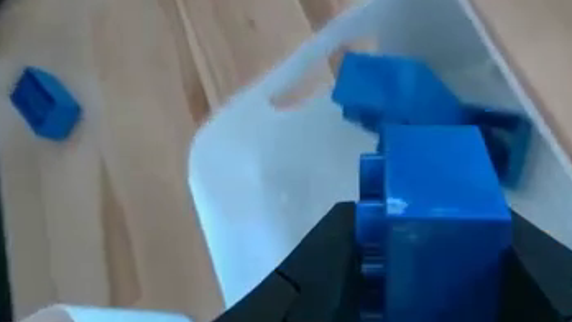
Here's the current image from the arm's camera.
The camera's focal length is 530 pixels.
The 3D distance between the surface at (x=562, y=73) and the surface at (x=385, y=225) comes to 7.6 in.
The distance from the camera to the surface at (x=5, y=263) comes out to 18.1 in.
Between the surface at (x=156, y=281) and the surface at (x=176, y=239), the distance is 1.2 in.
